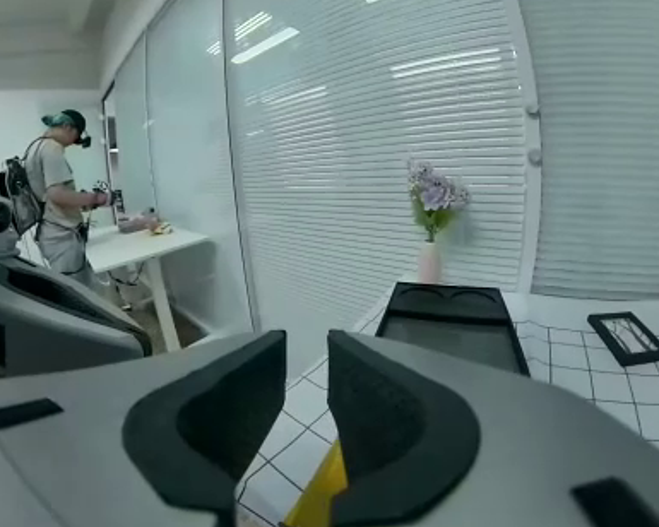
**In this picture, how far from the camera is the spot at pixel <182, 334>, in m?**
About 1.685 metres.

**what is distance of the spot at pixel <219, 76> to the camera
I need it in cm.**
About 93.4 centimetres.

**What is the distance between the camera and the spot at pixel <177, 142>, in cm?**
About 131.5 centimetres.

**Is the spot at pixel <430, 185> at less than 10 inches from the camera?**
No.

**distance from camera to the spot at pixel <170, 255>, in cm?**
About 180.8 centimetres.

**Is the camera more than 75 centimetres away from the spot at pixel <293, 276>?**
Yes.

